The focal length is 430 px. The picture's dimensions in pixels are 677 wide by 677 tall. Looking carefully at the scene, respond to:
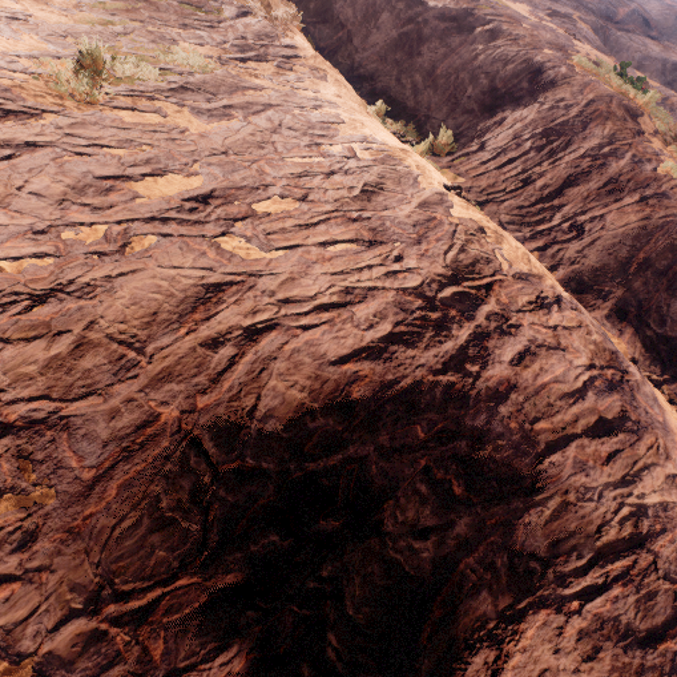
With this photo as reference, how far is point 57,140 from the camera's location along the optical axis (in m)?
4.31

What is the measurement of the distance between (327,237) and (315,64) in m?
5.53

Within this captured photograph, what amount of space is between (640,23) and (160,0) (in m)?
23.2

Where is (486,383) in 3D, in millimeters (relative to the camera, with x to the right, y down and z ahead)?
(1309, 396, 3826)

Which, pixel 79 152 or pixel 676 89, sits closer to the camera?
pixel 79 152

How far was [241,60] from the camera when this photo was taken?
7.27m

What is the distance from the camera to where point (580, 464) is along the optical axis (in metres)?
3.70

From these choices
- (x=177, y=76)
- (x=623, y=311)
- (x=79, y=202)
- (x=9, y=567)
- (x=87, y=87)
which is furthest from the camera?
(x=623, y=311)

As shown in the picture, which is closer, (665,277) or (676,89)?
(665,277)

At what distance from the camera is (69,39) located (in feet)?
18.4

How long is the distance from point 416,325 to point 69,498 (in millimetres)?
2994

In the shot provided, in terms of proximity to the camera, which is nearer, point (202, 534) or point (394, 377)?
point (202, 534)

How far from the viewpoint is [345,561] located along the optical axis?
338cm

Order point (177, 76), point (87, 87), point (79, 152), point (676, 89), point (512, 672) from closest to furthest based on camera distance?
point (512, 672) → point (79, 152) → point (87, 87) → point (177, 76) → point (676, 89)

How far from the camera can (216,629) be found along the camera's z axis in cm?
301

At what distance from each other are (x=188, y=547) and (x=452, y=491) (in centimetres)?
209

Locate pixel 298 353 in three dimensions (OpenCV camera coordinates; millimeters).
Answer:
(-342, 120, 3639)

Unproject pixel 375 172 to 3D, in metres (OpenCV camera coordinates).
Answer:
(0.49, -2.22, 5.57)

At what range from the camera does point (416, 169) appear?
5954mm

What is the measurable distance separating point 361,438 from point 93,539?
79.2 inches

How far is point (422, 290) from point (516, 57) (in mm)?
9210

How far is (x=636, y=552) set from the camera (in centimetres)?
343

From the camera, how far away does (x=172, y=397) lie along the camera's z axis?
10.8 feet
